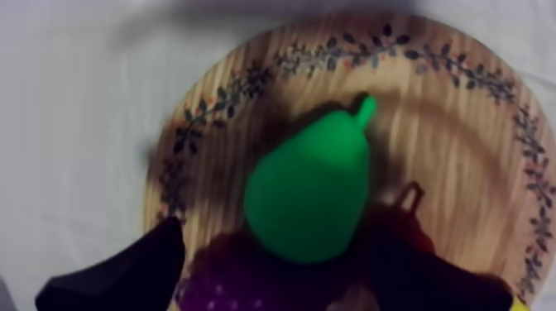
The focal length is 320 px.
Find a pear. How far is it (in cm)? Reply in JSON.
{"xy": [308, 181], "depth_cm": 15.3}
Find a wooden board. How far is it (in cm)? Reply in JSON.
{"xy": [460, 131], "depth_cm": 17.8}
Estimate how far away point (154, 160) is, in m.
0.199
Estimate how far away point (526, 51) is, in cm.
16.8
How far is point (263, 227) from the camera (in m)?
0.162
